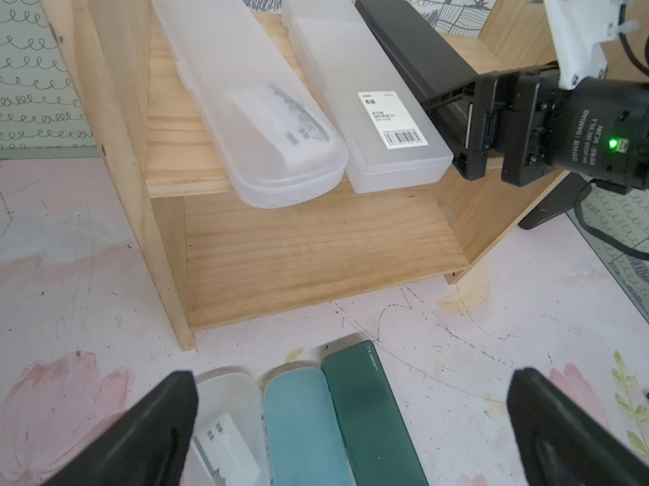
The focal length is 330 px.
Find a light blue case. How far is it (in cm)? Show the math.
Location: (307, 452)
Opposite edges: (268, 442), (340, 434)
Size in the image = √((340 − 268)² + (442 − 434)²) = 72 px
Physical size ≈ 7.7 cm
Depth = focal length × physical size / size in the image = 330 × 7.7 / 72 = 35.3 cm
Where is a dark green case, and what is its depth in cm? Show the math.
Location: (380, 450)
Opposite edges: (344, 444), (403, 421)
Size in the image = √((403 − 344)² + (444 − 421)²) = 63 px
Physical size ≈ 7.1 cm
Depth = focal length × physical size / size in the image = 330 × 7.1 / 63 = 37.2 cm
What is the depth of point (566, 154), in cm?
20.1
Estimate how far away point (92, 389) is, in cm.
34.8
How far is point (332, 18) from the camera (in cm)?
30.4
